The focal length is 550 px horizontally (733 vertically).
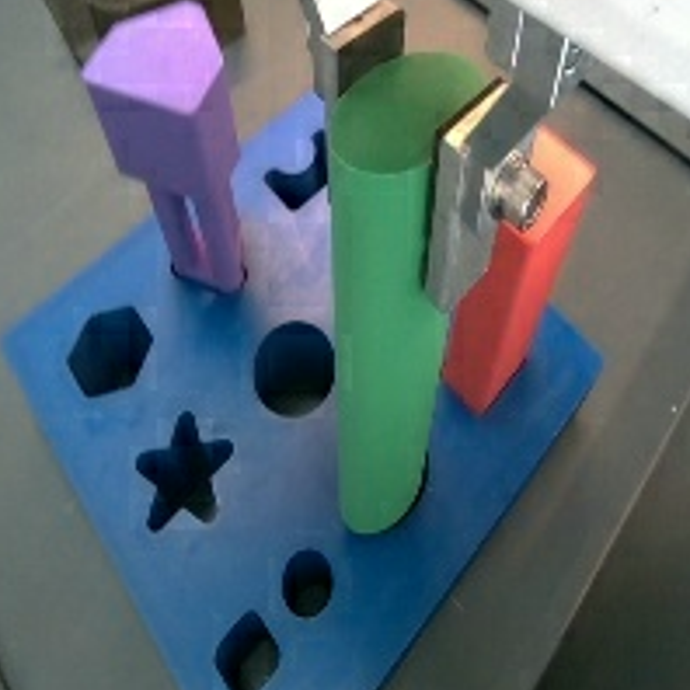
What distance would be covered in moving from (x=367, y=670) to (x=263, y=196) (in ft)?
0.683

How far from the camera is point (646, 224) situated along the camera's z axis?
15.09 inches

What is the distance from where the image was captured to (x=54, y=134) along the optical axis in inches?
16.93

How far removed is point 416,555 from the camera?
24.6 cm

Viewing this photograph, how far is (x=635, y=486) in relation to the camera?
1.005ft

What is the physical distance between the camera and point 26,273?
37.6cm

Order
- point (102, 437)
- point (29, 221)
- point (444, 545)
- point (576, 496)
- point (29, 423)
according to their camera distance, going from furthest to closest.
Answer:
point (29, 221) > point (29, 423) > point (576, 496) > point (102, 437) > point (444, 545)

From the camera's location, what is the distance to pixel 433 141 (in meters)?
0.122

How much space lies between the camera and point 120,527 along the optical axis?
0.254 meters

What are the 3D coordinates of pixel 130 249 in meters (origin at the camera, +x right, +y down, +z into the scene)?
(-0.123, -0.042, 0.319)

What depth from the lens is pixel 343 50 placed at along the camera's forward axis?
126mm

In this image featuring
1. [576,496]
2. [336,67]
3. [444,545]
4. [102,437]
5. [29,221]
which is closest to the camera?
[336,67]

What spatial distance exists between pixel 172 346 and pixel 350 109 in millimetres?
193

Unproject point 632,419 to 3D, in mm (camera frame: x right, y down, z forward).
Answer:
(175, 34, 323)

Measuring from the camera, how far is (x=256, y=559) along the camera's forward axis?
0.247 meters

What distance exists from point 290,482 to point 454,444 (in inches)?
3.18

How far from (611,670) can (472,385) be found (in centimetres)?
10.9

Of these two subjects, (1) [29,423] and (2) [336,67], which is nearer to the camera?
(2) [336,67]

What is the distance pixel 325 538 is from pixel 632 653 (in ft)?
0.443

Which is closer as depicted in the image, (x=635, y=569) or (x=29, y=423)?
(x=635, y=569)

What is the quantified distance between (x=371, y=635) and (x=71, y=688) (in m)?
0.155

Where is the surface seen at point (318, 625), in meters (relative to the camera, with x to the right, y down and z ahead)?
(-0.011, 0.091, 0.236)
